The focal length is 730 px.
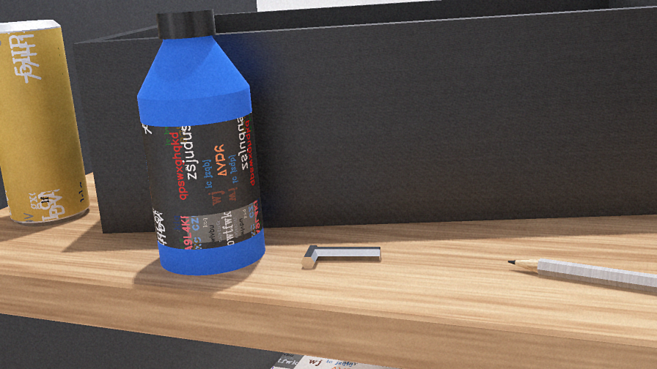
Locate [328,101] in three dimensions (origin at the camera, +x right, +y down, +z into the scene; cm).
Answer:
(0.0, -4.9, 42.7)

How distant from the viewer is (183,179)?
375 mm

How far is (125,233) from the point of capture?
46.6cm

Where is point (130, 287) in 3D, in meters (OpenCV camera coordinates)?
(-0.104, 0.054, 0.384)

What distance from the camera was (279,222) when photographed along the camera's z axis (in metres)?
0.45

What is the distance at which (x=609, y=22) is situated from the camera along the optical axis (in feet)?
1.32

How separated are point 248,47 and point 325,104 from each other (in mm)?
56

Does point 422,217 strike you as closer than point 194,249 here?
No

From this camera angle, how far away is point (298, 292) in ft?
1.18

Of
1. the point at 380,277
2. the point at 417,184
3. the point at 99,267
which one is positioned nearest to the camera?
the point at 380,277

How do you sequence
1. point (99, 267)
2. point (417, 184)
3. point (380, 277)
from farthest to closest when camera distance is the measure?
1. point (417, 184)
2. point (99, 267)
3. point (380, 277)

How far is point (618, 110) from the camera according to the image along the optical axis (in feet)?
1.36

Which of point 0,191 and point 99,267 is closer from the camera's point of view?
point 99,267

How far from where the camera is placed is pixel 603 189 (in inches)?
16.84

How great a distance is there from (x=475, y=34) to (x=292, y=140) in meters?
0.12

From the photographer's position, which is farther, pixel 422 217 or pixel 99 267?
pixel 422 217

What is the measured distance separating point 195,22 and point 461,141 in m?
0.17

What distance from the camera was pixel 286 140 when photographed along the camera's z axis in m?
0.44

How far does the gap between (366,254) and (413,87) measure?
10.3 cm

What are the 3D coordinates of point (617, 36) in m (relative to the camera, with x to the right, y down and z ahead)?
(0.160, -0.082, 0.403)

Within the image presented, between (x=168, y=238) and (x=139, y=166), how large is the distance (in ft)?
0.25

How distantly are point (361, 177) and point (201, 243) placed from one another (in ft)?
0.36

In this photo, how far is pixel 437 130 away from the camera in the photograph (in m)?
0.43
